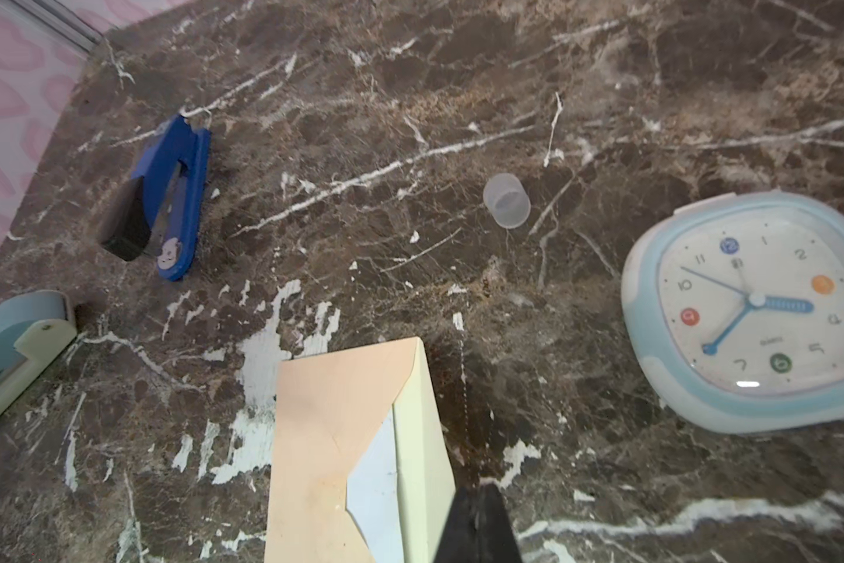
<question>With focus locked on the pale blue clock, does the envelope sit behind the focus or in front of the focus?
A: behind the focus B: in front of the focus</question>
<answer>A</answer>
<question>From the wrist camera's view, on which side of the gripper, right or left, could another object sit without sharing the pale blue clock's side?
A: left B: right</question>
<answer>A</answer>
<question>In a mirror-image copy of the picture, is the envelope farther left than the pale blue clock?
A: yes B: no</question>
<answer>B</answer>
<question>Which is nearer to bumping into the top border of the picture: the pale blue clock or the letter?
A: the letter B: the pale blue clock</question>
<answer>B</answer>
